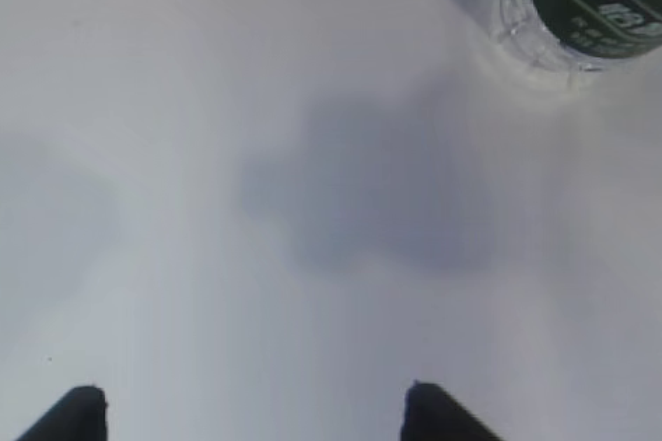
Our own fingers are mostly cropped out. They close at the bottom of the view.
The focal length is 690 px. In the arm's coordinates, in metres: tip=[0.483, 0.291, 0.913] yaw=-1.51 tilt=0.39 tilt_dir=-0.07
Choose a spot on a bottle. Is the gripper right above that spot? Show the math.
Bottle: pixel (588, 6)
Going straight down, the gripper lands at: (229, 343)
Error right in the image: about 0.107 m
Error up in the image: about 0.110 m
Image right, in the arm's axes = (cos(yaw), sin(yaw)) = (cos(-1.51), sin(-1.51)) = (0.061, -0.998)
Image up, in the arm's axes = (-sin(yaw), cos(yaw)) = (0.998, 0.061)
Move = error right * image right + error up * image up = 0.107 * (0.061, -0.998) + 0.110 * (0.998, 0.061) = (0.116, -0.100) m
Target = tip + move = (0.483, 0.291) + (0.116, -0.100) = (0.599, 0.191) m
Distance to move = sqrt(0.116^2 + (-0.100)^2) = 0.153 m
Lined up (within 0.02 m)? 0.153 >= 0.02, so no
